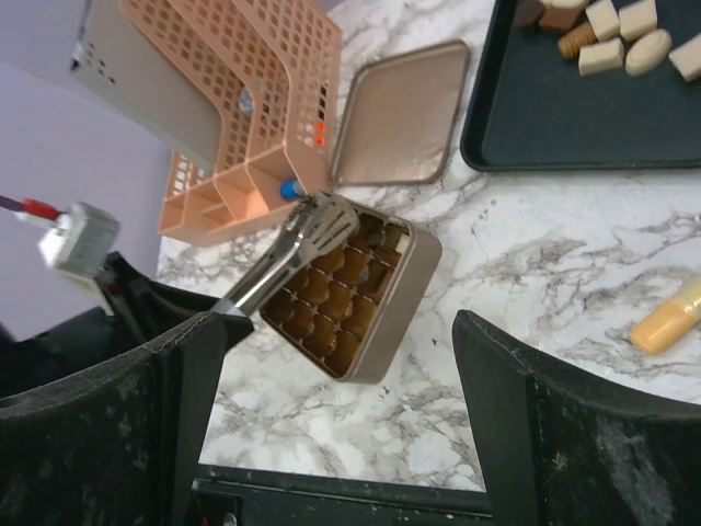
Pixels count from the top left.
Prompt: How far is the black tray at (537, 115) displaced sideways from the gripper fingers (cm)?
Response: Looks like 19.5 cm to the right.

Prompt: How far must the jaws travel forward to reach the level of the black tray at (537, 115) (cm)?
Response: About 31.7 cm, forward only.

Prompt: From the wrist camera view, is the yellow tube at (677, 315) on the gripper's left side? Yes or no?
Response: no

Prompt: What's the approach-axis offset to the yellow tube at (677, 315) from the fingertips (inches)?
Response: Something like 3.5 in.

